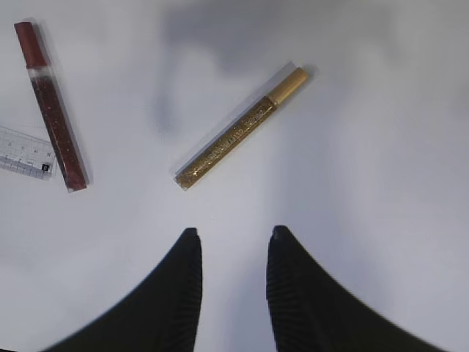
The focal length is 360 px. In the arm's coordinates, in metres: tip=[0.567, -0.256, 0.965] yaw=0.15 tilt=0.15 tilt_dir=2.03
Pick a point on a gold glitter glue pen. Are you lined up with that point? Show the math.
Gold glitter glue pen: pixel (264, 108)
Where the gripper would land: (238, 136)
Error right in the image ≈ 0.020 m
Error up in the image ≈ 0.021 m
Image right, in the arm's axes = (cos(yaw), sin(yaw)) = (cos(0.15), sin(0.15)) = (0.989, 0.149)
Image up, in the arm's axes = (-sin(yaw), cos(yaw)) = (-0.149, 0.989)
Move = error right × image right + error up × image up = 0.020 × (0.989, 0.149) + 0.021 × (-0.149, 0.989) = (0.017, 0.024) m
Goal = tip + move = (0.567, -0.256) + (0.017, 0.024) = (0.584, -0.232) m
Length of the move = √(0.017² + 0.024²) = 0.029 m
Lined up (within 0.02 m)? 0.029 ≥ 0.02, so no
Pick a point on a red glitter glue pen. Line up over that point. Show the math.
Red glitter glue pen: pixel (39, 71)
Where the gripper would land: (238, 136)
Error right in the image ≈ -0.150 m
Error up in the image ≈ 0.047 m
Image right, in the arm's axes = (cos(yaw), sin(yaw)) = (cos(0.15), sin(0.15)) = (0.989, 0.149)
Image up, in the arm's axes = (-sin(yaw), cos(yaw)) = (-0.149, 0.989)
Move = error right × image right + error up × image up = -0.150 × (0.989, 0.149) + 0.047 × (-0.149, 0.989) = (-0.155, 0.024) m
Goal = tip + move = (0.567, -0.256) + (-0.155, 0.024) = (0.412, -0.232) m
Length of the move = √((-0.155)² + 0.024²) = 0.157 m
Already lined up (within 0.02 m)? 0.157 ≥ 0.02, so no
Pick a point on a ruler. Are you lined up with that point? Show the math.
Ruler: pixel (28, 155)
Where the gripper would land: (238, 136)
Error right in the image ≈ -0.169 m
Error up in the image ≈ -0.019 m
Image right, in the arm's axes = (cos(yaw), sin(yaw)) = (cos(0.15), sin(0.15)) = (0.989, 0.149)
Image up, in the arm's axes = (-sin(yaw), cos(yaw)) = (-0.149, 0.989)
Move = error right × image right + error up × image up = -0.169 × (0.989, 0.149) + (-0.019) × (-0.149, 0.989) = (-0.164, -0.044) m
Goal = tip + move = (0.567, -0.256) + (-0.164, -0.044) = (0.403, -0.300) m
Length of the move = √((-0.164)² + (-0.044)²) = 0.170 m
Lined up (within 0.02 m)? 0.170 ≥ 0.02, so no
